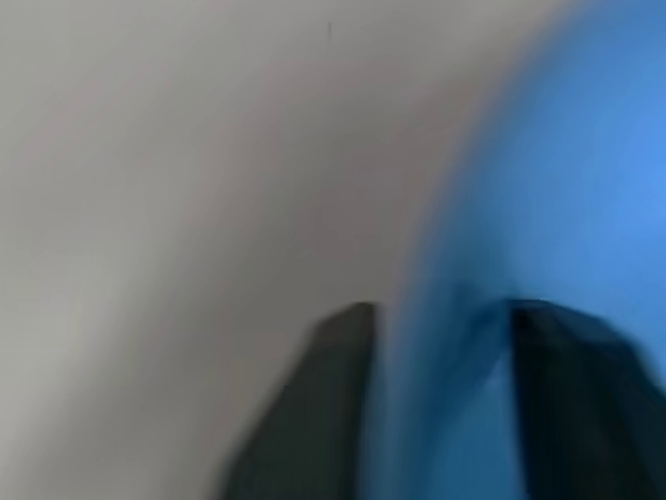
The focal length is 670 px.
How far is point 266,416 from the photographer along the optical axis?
0.072 m

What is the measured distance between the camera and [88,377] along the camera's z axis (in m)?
0.128

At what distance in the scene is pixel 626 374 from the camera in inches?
2.79

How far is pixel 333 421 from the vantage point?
6.8 centimetres

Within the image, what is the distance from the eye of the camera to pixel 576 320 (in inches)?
3.17

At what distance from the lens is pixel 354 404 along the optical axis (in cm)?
6.9

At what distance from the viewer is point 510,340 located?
3.46 inches

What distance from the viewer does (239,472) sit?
0.067 m
